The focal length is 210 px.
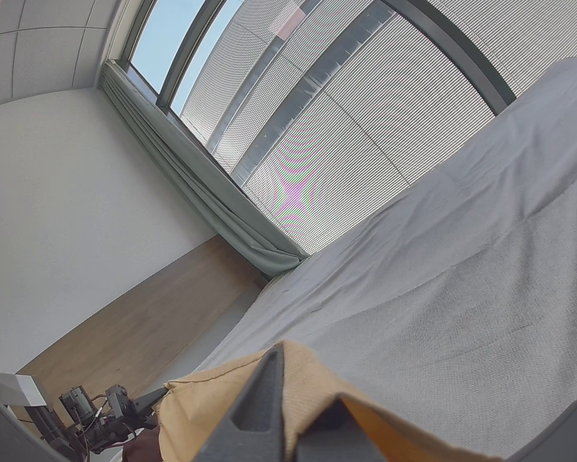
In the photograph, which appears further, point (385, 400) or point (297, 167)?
point (297, 167)

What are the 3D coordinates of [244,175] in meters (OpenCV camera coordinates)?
(-0.276, -0.348, 1.299)

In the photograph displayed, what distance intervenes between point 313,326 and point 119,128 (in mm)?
1979

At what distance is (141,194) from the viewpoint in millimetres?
1207

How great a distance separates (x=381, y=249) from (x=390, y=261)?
0.095 metres

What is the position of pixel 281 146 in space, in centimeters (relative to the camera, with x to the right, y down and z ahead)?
(-3.7, -46.7, 114.1)

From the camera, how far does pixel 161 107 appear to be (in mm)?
1387

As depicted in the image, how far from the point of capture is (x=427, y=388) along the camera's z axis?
5.96 inches

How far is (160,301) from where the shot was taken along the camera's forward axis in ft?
3.020

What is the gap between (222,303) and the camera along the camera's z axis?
1.115m

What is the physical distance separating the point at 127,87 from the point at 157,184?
914 millimetres

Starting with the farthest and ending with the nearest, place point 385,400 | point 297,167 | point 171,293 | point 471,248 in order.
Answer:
point 297,167, point 171,293, point 471,248, point 385,400

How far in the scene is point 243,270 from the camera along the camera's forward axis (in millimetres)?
1337

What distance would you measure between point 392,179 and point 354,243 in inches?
17.11

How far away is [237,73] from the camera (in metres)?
1.101

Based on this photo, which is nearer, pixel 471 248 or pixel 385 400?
pixel 385 400

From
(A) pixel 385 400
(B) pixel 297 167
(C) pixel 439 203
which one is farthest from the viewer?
(B) pixel 297 167

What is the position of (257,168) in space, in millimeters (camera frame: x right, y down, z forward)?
(-182, -376, 1242)

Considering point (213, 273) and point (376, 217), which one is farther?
point (213, 273)

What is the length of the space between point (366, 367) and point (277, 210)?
3.588 ft

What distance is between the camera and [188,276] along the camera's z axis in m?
1.096

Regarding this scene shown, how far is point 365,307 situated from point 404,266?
0.111 m

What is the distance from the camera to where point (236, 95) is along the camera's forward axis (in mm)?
1150
